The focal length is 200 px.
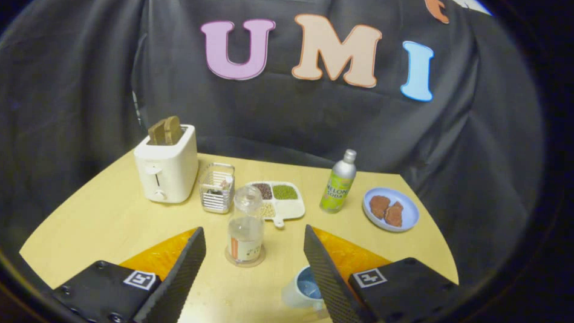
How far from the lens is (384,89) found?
2.340 ft

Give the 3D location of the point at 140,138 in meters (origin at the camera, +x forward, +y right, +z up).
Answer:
(0.731, -0.672, 0.116)

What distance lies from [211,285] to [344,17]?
104.0 centimetres

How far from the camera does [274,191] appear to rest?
1.800 feet

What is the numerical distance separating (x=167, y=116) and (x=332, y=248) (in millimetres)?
883

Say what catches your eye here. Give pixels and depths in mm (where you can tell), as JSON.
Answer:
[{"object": "pale cup", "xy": [301, 289]}, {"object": "blue plate", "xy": [391, 209], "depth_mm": 517}, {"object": "small wire basket", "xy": [217, 187]}, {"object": "clear bottle", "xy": [246, 226]}, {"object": "yellow table", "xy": [109, 219], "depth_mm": 323}, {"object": "round coaster", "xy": [247, 264], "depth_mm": 334}]

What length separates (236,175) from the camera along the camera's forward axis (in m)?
0.62

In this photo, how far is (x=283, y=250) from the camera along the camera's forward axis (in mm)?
382

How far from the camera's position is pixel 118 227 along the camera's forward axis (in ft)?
1.03

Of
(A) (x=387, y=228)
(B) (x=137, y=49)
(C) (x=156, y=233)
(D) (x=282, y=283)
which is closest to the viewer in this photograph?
(D) (x=282, y=283)

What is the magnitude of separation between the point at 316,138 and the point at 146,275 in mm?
797

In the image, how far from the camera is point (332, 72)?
68.6cm

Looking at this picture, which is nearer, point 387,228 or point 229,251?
point 229,251

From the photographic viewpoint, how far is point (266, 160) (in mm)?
861

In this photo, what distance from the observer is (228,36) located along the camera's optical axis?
60.4 centimetres

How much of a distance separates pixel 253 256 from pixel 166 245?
269mm

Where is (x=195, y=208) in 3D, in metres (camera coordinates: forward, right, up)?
(0.446, -0.225, -0.140)
